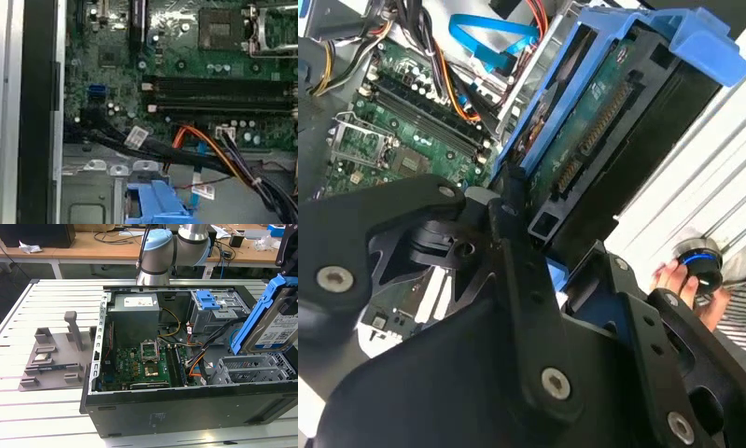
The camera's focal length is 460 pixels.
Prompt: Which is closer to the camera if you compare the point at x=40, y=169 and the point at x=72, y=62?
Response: the point at x=40, y=169

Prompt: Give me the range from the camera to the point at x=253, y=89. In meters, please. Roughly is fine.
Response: I'd estimate 0.46 metres.

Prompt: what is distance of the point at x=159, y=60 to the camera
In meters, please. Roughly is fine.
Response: The camera is 0.45 metres from the point at x=159, y=60.

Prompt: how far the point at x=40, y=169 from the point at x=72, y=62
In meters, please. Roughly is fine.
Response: Estimated: 0.18 metres.

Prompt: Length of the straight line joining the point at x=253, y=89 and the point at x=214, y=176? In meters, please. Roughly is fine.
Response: The distance is about 0.10 metres.

